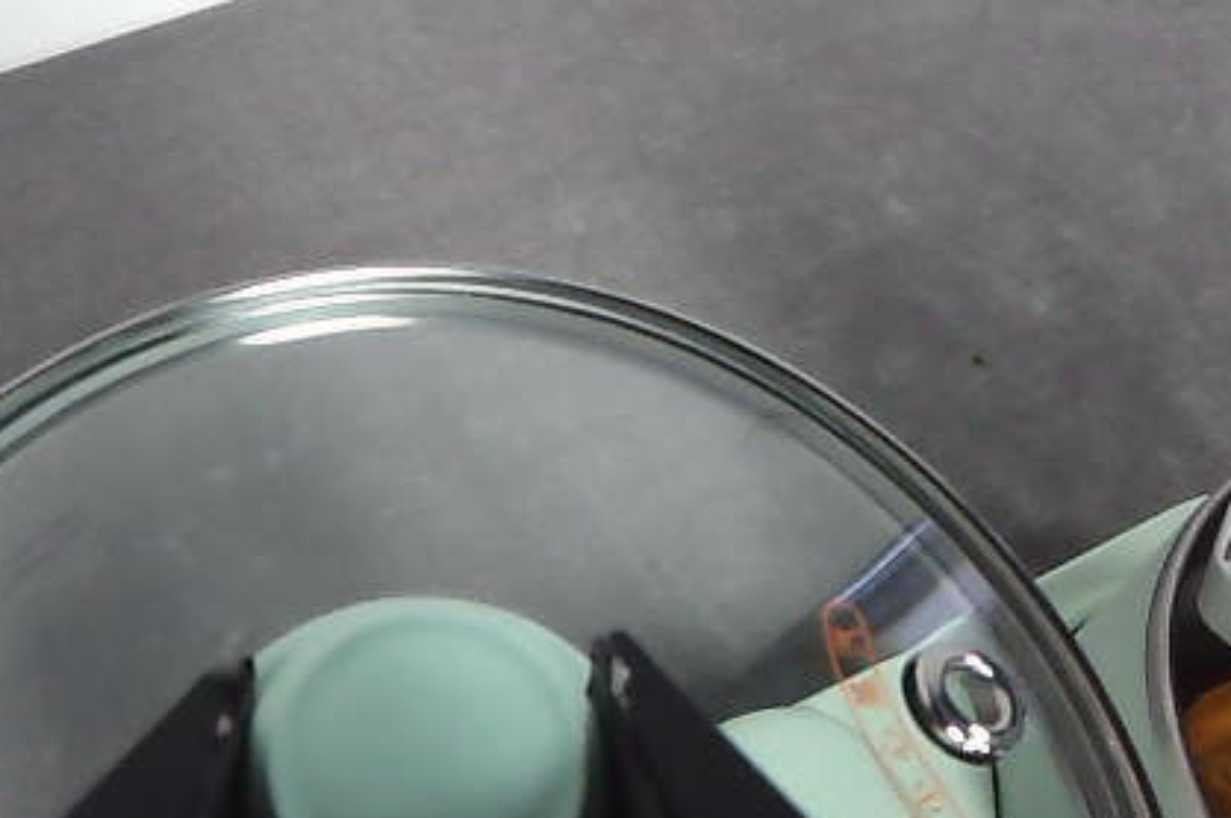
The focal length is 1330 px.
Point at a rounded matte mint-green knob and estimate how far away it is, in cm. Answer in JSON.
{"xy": [425, 787], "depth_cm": 10.1}
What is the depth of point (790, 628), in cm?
16.0
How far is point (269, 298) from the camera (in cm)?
17.2
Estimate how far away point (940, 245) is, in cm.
51.1
